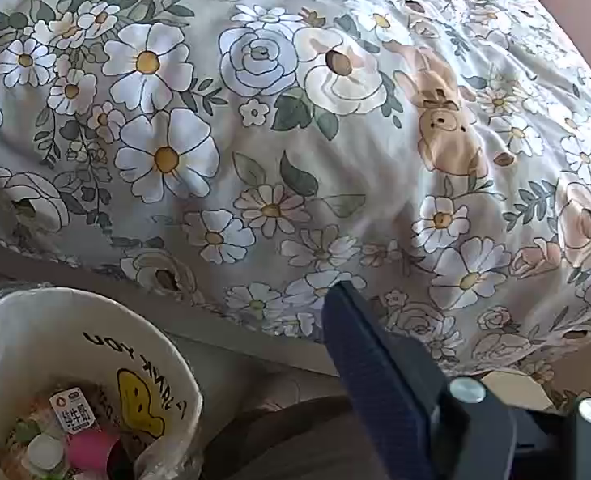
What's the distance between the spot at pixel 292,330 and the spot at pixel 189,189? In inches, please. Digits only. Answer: 8.5
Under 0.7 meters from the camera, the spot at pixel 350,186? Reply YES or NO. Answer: YES
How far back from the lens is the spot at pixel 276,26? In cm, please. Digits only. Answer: 38.3
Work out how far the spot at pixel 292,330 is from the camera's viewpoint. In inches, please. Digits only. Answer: 20.6
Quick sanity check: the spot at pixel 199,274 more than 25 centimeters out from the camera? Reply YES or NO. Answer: YES
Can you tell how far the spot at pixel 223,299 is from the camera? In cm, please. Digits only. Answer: 48.0
